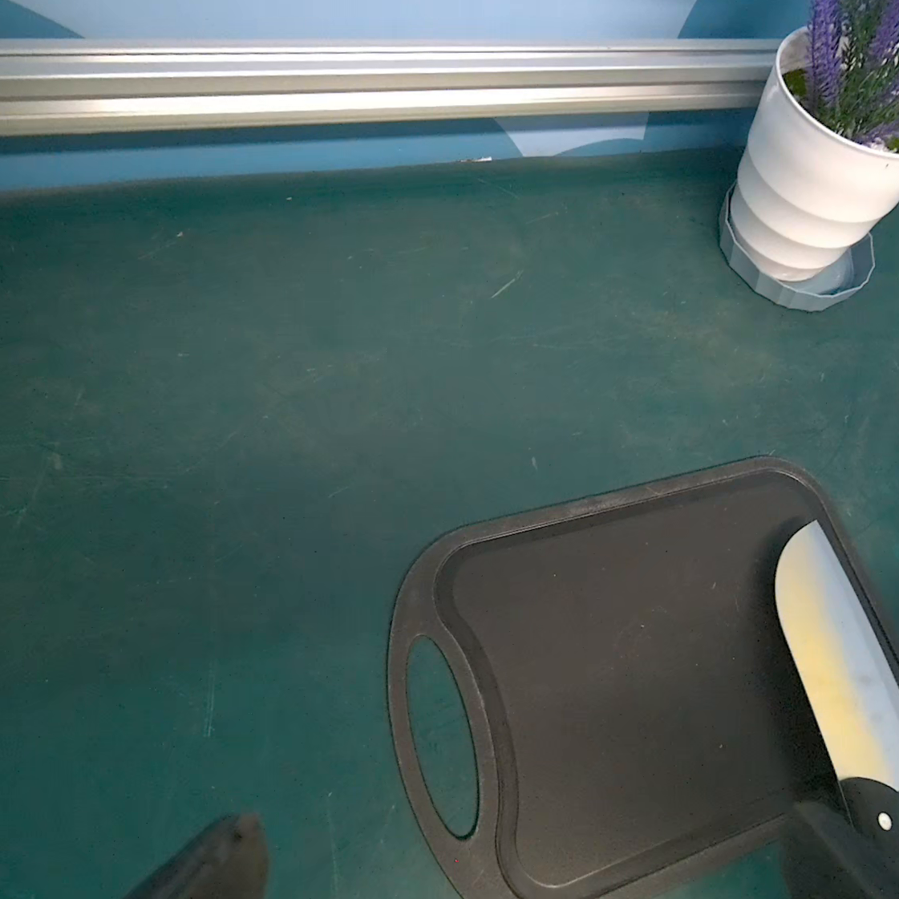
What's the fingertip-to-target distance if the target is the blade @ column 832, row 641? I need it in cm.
About 28 centimetres from the blade @ column 832, row 641.
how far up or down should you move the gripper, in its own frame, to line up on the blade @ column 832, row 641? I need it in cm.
It's 12 centimetres down in the gripper's frame.
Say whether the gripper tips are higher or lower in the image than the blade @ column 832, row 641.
In the image, the gripper tips appear lower than the blade @ column 832, row 641.
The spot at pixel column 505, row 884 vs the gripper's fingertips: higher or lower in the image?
The spot at pixel column 505, row 884 is lower in the image.
